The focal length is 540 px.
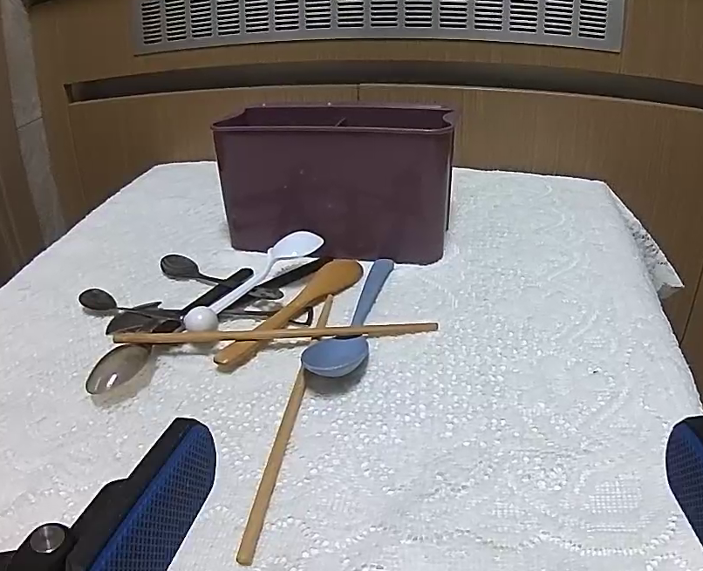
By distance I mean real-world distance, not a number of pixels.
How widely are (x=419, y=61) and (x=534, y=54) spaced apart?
12.6 centimetres

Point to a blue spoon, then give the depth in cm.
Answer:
(350, 348), 31.0 cm

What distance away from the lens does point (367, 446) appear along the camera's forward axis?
0.256 metres

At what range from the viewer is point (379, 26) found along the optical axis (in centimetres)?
53.5

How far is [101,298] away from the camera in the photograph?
1.238 ft

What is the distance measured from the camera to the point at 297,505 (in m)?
0.229

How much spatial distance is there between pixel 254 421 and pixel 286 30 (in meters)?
0.457

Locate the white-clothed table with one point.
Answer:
[531, 456]

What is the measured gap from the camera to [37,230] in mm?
721

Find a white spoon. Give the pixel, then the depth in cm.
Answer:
(262, 272), 38.0 cm

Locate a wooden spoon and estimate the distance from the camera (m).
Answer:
(295, 302), 0.357 m

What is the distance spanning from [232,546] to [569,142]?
52.3 centimetres

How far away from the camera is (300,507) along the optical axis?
0.227m

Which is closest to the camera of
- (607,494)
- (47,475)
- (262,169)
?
(607,494)

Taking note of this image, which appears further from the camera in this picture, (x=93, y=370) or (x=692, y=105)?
(x=692, y=105)

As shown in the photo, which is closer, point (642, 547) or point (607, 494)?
point (642, 547)

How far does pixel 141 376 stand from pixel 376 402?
5.76 inches

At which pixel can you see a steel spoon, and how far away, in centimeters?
[118, 366], 29.6 centimeters

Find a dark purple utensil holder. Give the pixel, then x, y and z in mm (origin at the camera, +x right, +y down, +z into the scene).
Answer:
(335, 193), at (-13, -67, 392)

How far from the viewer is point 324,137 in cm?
37.0

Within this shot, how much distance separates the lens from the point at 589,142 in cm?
54.0

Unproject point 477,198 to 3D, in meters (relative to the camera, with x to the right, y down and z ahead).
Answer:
(0.122, -0.085, 0.509)

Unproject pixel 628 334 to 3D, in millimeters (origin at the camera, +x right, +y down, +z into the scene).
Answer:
(176, 33, 310)
